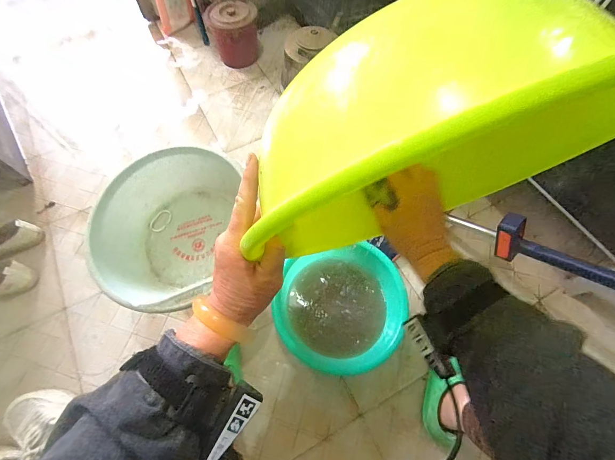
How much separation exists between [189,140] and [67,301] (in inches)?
26.39

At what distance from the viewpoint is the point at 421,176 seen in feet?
1.236

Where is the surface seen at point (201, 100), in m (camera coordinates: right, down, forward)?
(-0.437, -0.534, 1.223)

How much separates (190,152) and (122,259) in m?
0.283

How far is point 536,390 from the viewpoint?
0.246 metres

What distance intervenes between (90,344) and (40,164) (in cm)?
69.4

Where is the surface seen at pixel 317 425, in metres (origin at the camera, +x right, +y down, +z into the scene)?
(0.025, 0.494, 0.776)

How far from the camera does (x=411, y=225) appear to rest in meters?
0.363

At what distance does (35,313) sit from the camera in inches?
34.01

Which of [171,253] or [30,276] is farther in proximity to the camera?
[30,276]

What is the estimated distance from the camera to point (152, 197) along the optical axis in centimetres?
70.0

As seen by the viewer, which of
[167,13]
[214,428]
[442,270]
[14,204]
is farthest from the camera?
[167,13]

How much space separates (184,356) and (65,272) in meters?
0.878

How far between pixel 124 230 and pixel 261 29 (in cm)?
125.8

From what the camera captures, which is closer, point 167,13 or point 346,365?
point 346,365

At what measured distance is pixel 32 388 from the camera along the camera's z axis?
31.05 inches

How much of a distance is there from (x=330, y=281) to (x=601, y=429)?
0.683 m

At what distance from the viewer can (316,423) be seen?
2.552ft

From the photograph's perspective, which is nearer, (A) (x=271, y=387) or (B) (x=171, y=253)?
(B) (x=171, y=253)

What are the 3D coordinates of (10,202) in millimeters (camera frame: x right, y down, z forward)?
(-1036, -95, 1021)

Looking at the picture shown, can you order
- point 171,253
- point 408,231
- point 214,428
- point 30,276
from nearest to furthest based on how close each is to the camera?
point 214,428, point 408,231, point 171,253, point 30,276

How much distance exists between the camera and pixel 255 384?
805 millimetres

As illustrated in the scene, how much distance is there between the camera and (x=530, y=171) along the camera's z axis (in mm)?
371
